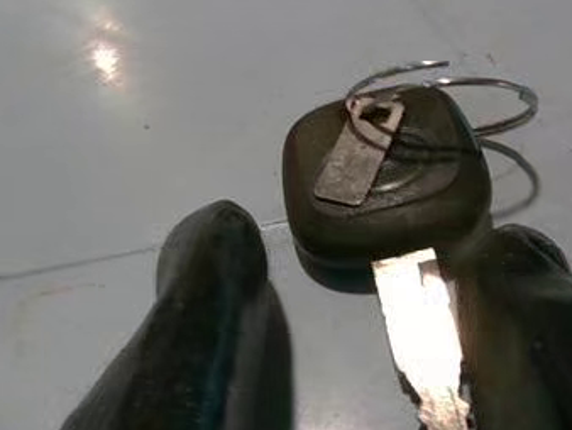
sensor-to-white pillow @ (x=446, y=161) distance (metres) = not in view
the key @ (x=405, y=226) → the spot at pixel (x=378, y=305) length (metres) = 0.015
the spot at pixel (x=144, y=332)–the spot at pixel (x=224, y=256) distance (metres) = 0.021
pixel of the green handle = not in the image
